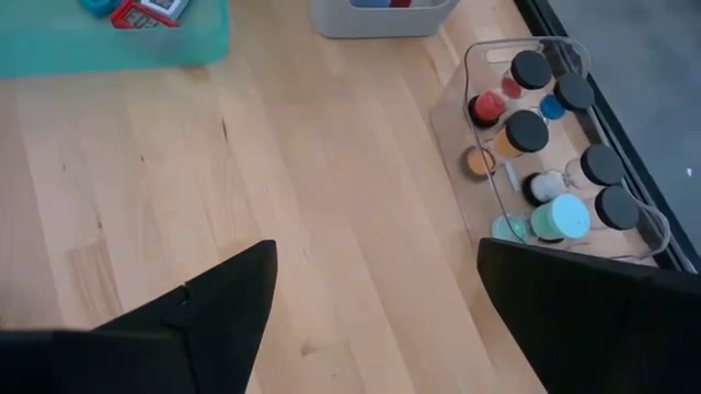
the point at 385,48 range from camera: 18.7 in
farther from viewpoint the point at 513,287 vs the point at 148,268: the point at 148,268
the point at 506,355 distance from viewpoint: 15.6 in
